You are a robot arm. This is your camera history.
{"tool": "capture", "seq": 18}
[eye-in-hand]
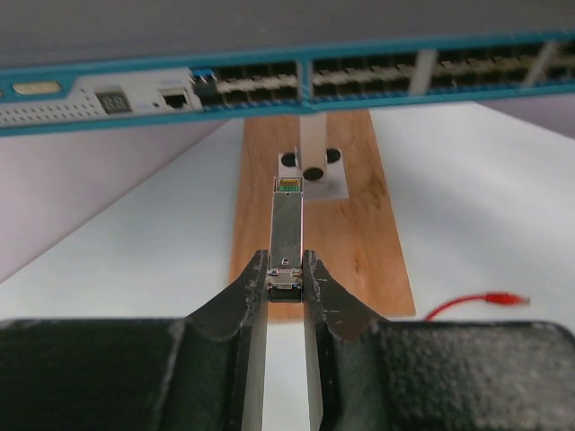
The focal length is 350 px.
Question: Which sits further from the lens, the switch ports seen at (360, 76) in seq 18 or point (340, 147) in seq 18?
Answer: point (340, 147) in seq 18

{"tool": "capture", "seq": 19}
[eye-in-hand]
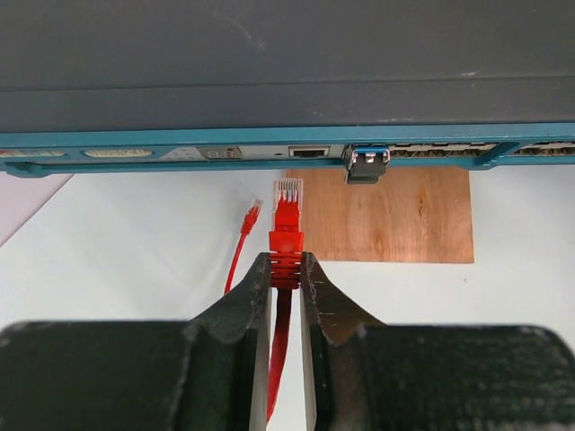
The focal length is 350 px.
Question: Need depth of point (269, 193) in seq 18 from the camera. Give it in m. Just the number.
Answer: 0.518

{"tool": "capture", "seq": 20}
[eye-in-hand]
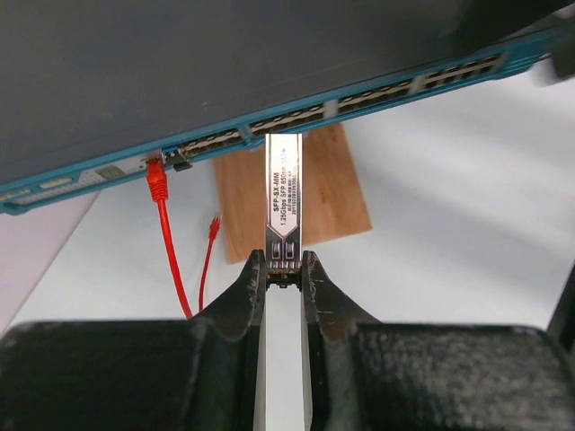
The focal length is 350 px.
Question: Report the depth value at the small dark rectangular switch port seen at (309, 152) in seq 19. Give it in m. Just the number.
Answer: 0.144

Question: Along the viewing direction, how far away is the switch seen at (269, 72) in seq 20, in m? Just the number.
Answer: 0.253

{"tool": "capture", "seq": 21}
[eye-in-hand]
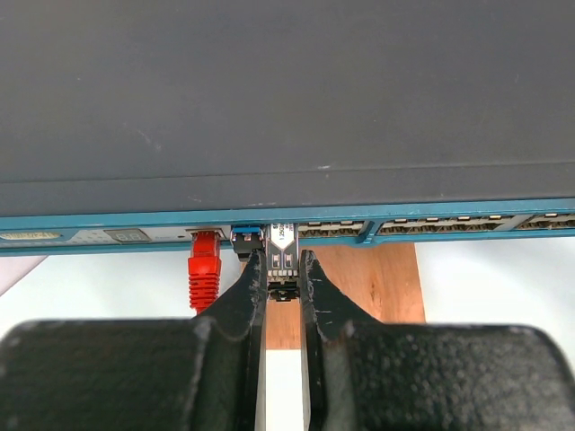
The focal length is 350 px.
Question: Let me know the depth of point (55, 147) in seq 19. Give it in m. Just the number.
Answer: 0.125

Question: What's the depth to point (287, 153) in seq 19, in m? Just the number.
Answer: 0.148

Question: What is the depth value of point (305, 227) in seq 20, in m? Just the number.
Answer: 0.523

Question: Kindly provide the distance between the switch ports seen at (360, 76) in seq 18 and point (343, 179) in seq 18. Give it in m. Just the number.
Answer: 0.321

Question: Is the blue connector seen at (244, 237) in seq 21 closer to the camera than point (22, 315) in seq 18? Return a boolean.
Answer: true

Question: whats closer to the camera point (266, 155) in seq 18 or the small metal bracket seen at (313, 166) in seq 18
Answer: small metal bracket seen at (313, 166) in seq 18

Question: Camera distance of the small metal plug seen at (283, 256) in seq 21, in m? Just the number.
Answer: 0.141

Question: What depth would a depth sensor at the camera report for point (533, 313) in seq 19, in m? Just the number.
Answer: 0.395

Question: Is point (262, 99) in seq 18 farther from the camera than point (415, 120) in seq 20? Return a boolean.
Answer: false

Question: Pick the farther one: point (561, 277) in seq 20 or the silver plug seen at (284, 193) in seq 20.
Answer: point (561, 277) in seq 20

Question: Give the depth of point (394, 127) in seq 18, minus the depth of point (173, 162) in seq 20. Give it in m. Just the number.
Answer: 0.330

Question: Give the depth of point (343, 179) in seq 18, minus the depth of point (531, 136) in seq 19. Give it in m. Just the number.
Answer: 0.401

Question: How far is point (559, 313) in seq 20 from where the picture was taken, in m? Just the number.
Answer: 0.460

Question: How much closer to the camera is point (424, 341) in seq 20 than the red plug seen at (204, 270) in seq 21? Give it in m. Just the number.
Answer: 0.120

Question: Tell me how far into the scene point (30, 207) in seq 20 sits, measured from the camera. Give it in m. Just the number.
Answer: 0.292

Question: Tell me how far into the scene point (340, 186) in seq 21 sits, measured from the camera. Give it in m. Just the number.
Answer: 0.143

